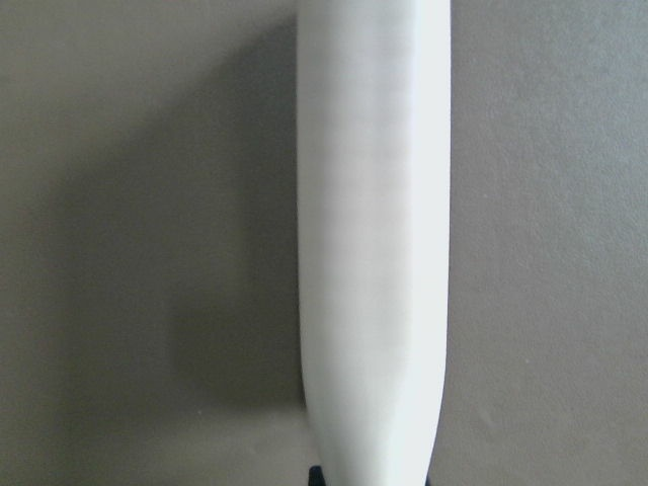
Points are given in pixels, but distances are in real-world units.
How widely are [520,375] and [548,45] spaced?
0.414 ft

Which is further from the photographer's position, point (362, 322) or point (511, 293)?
point (511, 293)

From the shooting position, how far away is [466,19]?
0.176m

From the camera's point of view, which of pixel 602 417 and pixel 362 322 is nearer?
pixel 362 322

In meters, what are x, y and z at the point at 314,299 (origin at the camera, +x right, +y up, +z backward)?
(-0.003, -0.018, -0.142)

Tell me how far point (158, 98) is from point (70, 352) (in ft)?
0.352

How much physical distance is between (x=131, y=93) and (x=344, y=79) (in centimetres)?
9.4

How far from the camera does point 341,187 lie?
137mm

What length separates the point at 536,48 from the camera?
176mm

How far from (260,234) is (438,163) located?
7.5 centimetres

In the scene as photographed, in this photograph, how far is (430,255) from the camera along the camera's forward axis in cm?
14.0

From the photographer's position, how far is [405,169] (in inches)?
5.36

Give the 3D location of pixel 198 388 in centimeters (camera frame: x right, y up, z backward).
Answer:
(-5.0, -5.8, -18.6)

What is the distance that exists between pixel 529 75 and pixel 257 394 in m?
0.161

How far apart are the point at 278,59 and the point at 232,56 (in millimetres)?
18

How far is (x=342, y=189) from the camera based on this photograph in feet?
0.449

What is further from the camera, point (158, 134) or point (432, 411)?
point (158, 134)

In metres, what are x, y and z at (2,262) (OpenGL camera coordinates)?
(-0.129, -0.009, -0.187)

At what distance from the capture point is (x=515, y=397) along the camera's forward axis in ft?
0.596

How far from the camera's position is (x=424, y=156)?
0.138m

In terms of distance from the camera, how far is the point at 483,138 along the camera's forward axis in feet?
0.584
